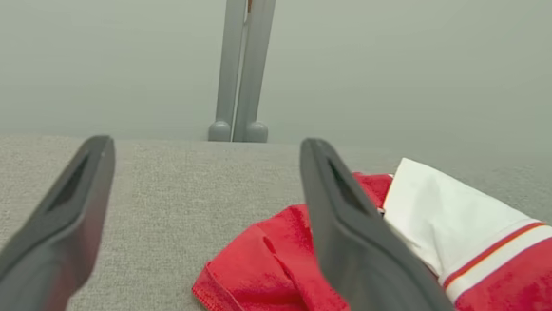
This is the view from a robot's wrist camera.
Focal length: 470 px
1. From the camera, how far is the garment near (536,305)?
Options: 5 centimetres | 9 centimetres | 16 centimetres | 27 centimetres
27 centimetres
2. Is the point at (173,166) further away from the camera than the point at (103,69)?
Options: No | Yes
No
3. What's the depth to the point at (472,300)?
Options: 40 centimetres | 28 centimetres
28 centimetres
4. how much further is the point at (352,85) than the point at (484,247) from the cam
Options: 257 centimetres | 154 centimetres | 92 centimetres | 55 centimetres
55 centimetres
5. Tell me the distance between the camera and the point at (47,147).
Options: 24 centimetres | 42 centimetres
42 centimetres
